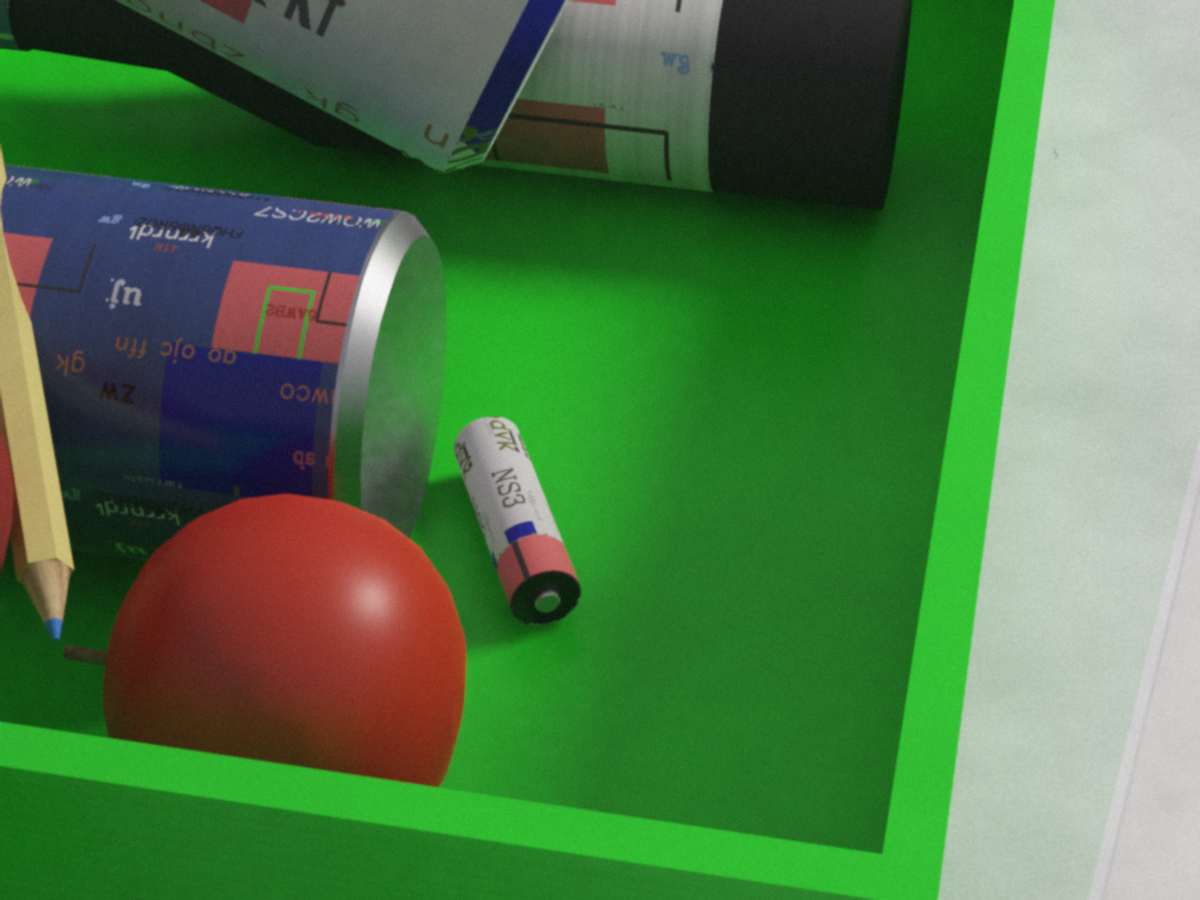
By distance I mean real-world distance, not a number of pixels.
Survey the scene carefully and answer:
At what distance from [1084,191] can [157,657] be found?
0.300 meters

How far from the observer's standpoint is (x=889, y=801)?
0.485 metres

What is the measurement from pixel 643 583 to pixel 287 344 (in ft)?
0.308

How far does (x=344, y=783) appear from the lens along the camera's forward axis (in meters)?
0.390

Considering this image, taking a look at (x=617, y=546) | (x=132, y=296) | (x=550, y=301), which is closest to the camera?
(x=132, y=296)

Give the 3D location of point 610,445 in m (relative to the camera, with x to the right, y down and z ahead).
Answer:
(0.002, -0.001, 0.564)

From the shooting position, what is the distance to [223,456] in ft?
1.593

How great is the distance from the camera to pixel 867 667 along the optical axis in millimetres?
512

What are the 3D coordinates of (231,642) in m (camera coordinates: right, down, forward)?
(-0.060, 0.031, 0.430)

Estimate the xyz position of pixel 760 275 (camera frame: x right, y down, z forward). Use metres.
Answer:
(0.037, -0.040, 0.613)

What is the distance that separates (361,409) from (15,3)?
21.0 cm

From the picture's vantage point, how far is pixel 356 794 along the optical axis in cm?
38.8

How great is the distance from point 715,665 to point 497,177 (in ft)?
0.578

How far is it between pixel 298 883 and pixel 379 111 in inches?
7.73

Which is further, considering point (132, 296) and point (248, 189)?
point (248, 189)

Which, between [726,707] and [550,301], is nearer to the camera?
[726,707]

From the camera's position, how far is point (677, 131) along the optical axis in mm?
606

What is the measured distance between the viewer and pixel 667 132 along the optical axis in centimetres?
60.6

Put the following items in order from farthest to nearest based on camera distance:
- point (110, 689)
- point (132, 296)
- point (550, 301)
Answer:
point (550, 301)
point (132, 296)
point (110, 689)

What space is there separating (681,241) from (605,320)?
0.118ft

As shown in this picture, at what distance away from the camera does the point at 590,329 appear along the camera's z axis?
0.596 meters

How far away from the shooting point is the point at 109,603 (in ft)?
1.724
